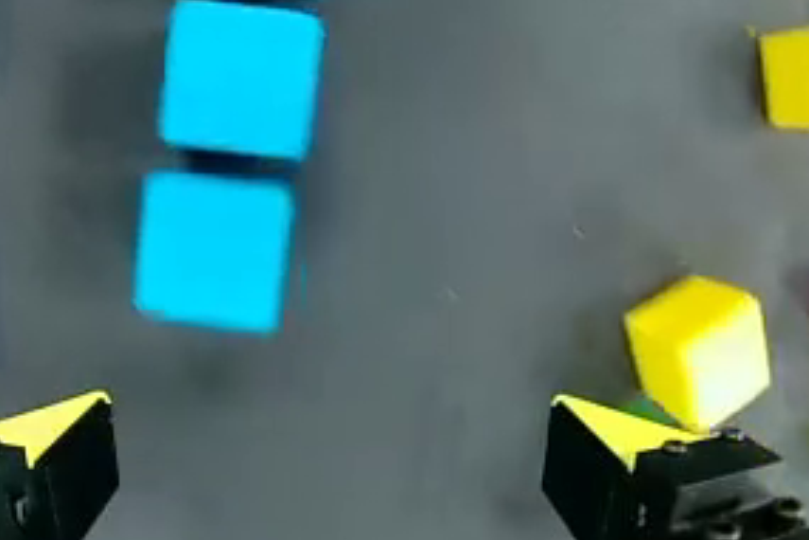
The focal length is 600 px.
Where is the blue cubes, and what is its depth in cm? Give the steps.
Position in the image: (242, 81)
Edges: (166, 72), (315, 88)
Apparent size = sqrt((315 - 166)^2 + (88 - 72)^2) = 150 px
Actual size ≈ 3.1 cm
Depth = focal length * actual size / apparent size = 600 * 3.1 / 150 = 12.4 cm
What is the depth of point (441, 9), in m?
0.150
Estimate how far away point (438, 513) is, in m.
0.164
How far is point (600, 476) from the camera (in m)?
0.082
